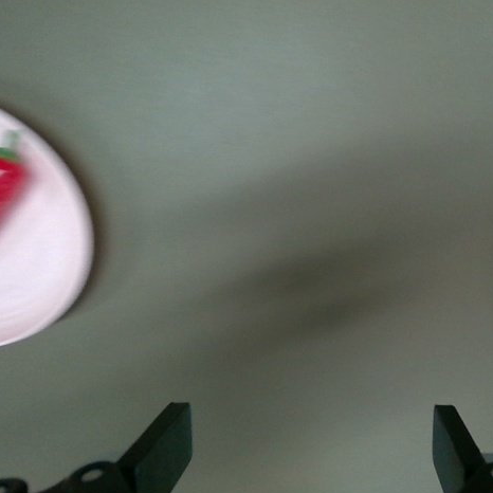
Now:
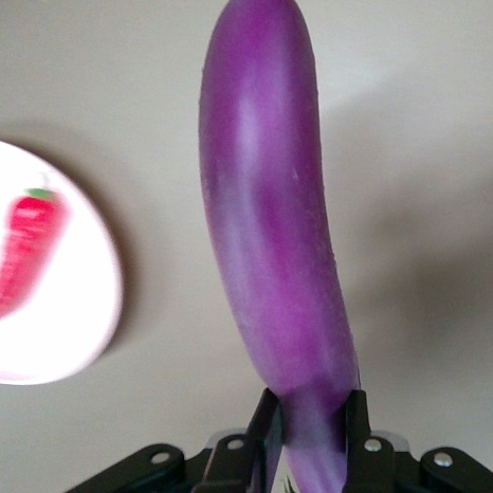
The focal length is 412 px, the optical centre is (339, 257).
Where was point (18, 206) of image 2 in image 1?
out of view
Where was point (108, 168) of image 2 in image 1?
[83, 136]
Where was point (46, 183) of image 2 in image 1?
[15, 144]
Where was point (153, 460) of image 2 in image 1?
on the gripper
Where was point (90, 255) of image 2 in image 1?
[57, 220]
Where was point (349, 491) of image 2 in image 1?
on the gripper
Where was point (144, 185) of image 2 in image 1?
[121, 156]
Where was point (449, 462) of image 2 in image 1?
on the gripper
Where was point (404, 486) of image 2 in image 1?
on the gripper
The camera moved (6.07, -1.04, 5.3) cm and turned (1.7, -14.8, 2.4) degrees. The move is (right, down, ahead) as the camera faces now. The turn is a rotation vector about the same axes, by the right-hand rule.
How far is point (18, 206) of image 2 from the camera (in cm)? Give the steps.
Match in image 1: out of view, so can't triangulate
Depth ≈ 29.8 cm
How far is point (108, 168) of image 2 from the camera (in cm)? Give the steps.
Match in image 1: (83, 136)
Lens distortion: small
With the camera's turn undone = (83, 136) rotated by (-1.7, 14.8, -2.4) degrees = (210, 169)
Disparity in x = 210 − 108 = 102 px
Pixels from centre = 210 − 339 = -129 px
Depth = (focal length × move right − pixels from centre × move ahead) / disparity = (412 × 6.07 − (-129) × 5.3) / 102 = (2500.84 − (-683.7)) / 102 = 3184.54 / 102 = 31.2 cm
